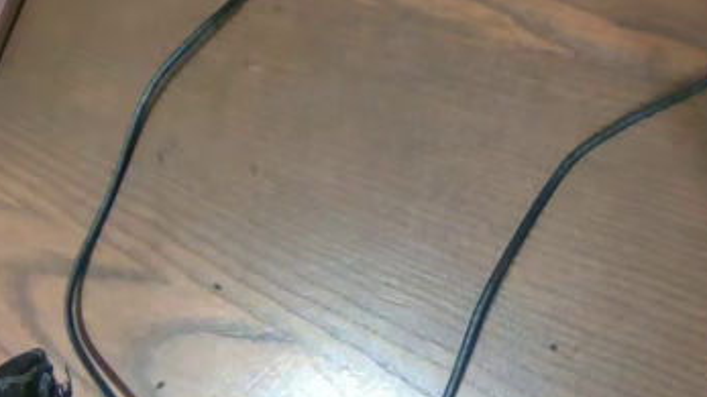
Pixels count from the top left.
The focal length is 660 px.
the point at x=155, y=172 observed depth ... 38.0 cm.
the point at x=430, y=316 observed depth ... 31.9 cm.
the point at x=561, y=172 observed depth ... 30.4 cm.
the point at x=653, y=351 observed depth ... 28.6 cm.
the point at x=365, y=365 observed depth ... 32.8 cm.
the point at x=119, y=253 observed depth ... 38.2 cm.
